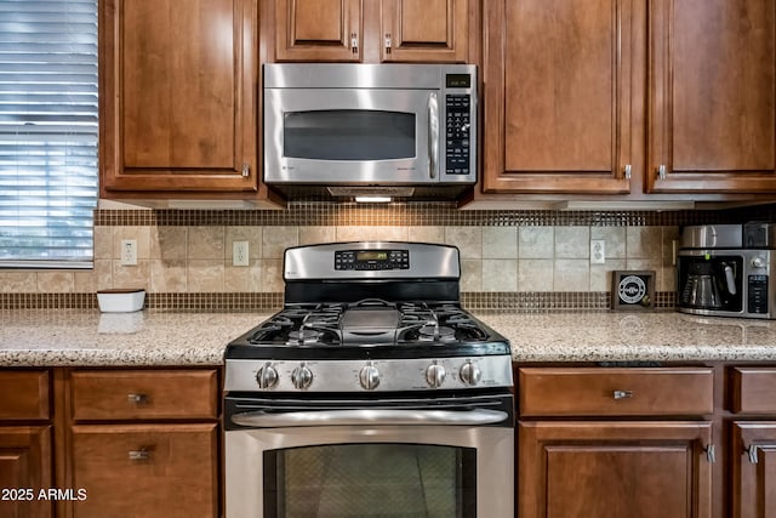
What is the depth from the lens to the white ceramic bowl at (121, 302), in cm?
175.9
